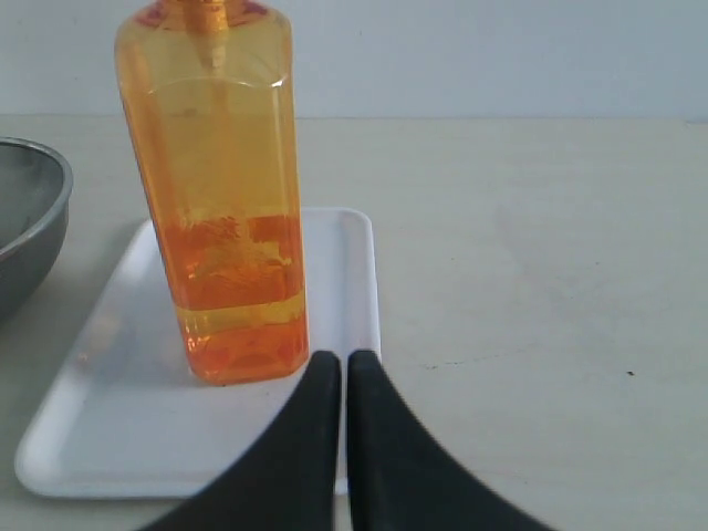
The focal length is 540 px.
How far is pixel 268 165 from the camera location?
0.258m

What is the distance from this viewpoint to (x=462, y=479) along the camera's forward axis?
7.1 centimetres

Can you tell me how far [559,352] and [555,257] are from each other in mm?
106

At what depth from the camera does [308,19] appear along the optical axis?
1.960 ft

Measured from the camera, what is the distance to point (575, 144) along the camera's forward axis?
603 millimetres

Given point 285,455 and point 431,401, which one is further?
point 431,401

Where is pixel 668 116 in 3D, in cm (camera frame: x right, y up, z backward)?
(37.1, 14.9, -64.6)

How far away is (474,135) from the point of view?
0.627 metres

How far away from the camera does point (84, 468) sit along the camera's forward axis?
0.292m

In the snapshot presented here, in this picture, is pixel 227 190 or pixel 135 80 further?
pixel 227 190

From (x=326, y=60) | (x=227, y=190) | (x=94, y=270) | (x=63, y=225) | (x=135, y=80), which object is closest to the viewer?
(x=135, y=80)

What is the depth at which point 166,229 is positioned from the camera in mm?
267

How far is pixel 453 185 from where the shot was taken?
1.750 ft

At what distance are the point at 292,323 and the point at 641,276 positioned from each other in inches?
10.77

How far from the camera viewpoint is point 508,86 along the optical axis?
633 millimetres

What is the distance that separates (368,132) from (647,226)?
30.8cm

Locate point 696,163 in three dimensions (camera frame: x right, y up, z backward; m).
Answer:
(0.352, 0.083, -0.564)

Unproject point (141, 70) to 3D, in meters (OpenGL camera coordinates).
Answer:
(-0.088, 0.073, -0.230)

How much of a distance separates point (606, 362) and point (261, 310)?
0.220m

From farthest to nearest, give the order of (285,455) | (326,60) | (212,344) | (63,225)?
(326,60)
(63,225)
(212,344)
(285,455)

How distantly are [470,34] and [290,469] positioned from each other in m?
0.602

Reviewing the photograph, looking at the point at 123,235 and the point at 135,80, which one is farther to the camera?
the point at 123,235

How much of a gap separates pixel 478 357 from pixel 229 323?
0.159 m
